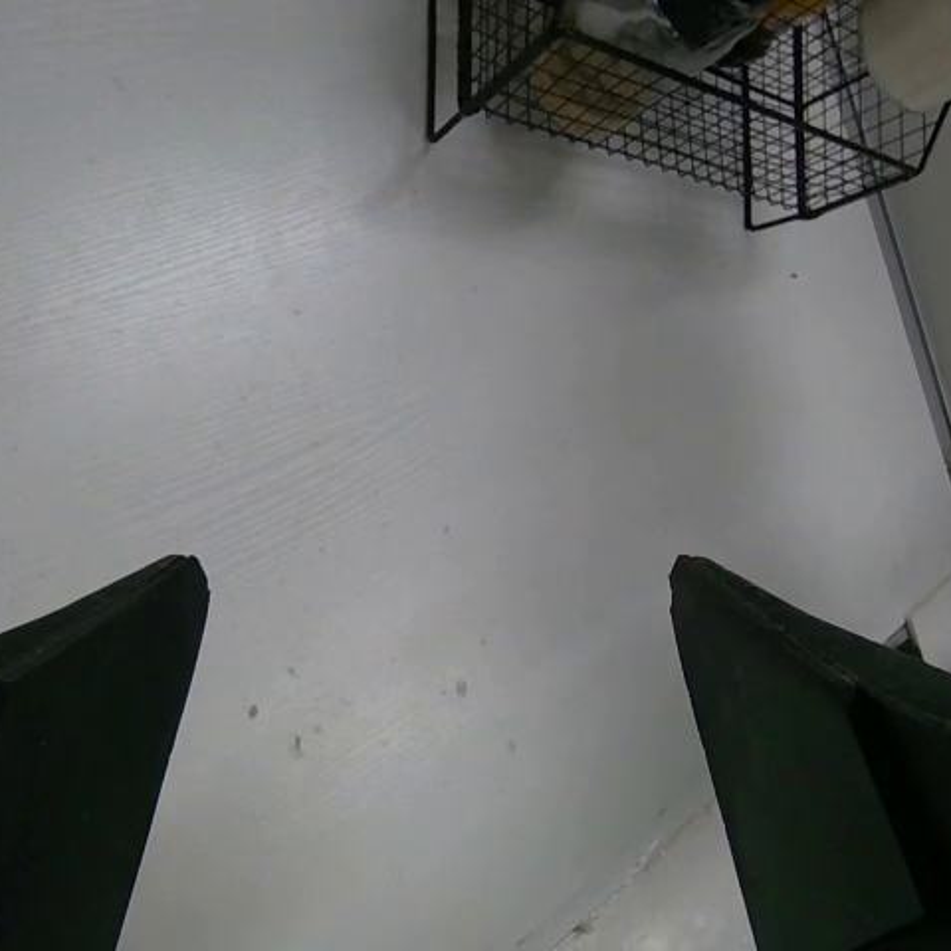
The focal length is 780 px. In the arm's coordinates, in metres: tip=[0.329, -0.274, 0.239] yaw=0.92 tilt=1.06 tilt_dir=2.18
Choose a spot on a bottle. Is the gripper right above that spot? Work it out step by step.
Bottle: at (930, 50)
Spot straight below the gripper: (212, 565)
Gap right in the picture: about 0.274 m
Gap up in the picture: about 0.228 m
Picture right, in the arm's axes = (cos(yaw), sin(yaw)) = (cos(0.92), sin(0.92)) = (0.606, 0.796)
Picture up, in the arm's axes = (-sin(yaw), cos(yaw)) = (-0.796, 0.606)
Move = gap right * picture right + gap up * picture up = 0.274 * (0.606, 0.796) + 0.228 * (-0.796, 0.606) = (-0.015, 0.356) m
New position = tip + move = (0.329, -0.274) + (-0.015, 0.356) = (0.314, 0.082) m
Distance to move = sqrt((-0.015)^2 + 0.356^2) = 0.356 m
Lined up (within 0.02 m)? 0.356 >= 0.02, so no
